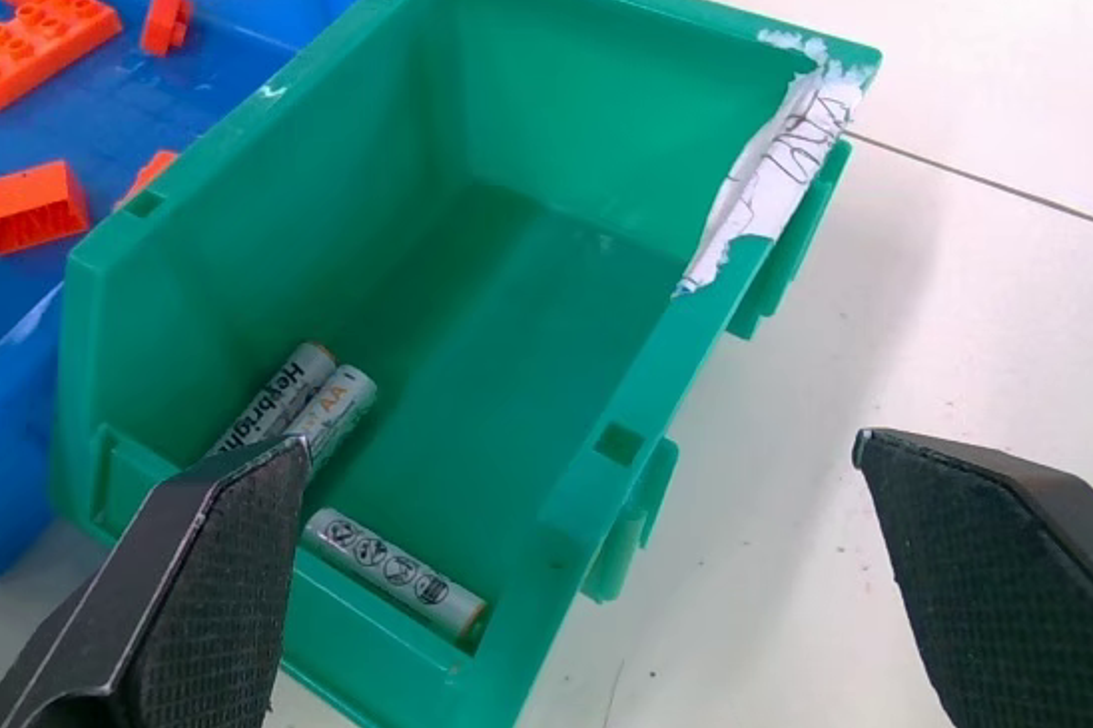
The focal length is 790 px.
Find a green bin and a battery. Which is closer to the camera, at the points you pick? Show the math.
Green bin: pixel (465, 190), depth ~ 27.1 cm
Battery: pixel (342, 539), depth ~ 19.0 cm
Depths: 19.0 < 27.1
Closer: battery
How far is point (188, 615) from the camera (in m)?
0.065
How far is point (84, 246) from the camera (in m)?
0.159
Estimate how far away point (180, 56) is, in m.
0.310
